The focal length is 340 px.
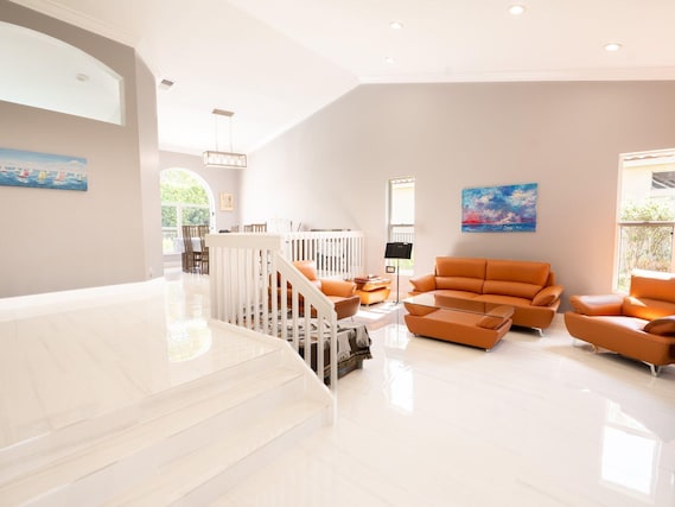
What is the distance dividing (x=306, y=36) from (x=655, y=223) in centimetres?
538

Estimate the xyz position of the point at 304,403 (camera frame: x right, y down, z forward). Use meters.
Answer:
(-0.24, 1.08, 2.45)

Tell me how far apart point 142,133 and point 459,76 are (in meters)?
5.18

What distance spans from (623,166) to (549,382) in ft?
11.3

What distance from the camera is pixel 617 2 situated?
10.0 feet

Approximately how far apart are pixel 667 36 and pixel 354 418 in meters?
4.85

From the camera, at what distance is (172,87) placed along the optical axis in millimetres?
6336

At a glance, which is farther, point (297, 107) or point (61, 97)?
point (297, 107)

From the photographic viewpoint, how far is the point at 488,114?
18.1ft

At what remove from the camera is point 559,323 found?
4.85 meters

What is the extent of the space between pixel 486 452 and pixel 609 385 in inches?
66.9

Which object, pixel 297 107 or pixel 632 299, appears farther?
pixel 297 107

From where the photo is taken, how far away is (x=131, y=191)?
202 inches

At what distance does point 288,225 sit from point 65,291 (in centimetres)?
499

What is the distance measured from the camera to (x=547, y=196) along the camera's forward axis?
5.07 m

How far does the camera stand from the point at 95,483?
5.10 ft

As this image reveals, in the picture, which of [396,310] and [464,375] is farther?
[396,310]

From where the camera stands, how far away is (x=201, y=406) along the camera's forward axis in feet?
6.94

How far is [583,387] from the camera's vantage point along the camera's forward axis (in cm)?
291

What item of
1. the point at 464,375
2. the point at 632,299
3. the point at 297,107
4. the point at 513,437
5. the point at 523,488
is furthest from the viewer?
the point at 297,107

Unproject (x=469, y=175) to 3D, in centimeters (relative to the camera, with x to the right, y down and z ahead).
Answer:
(225, -134, 575)

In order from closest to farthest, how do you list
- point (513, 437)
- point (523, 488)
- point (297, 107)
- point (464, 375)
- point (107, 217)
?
point (523, 488) < point (513, 437) < point (464, 375) < point (107, 217) < point (297, 107)

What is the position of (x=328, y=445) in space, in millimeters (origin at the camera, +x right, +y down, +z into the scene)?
(-60, 1228, 2161)
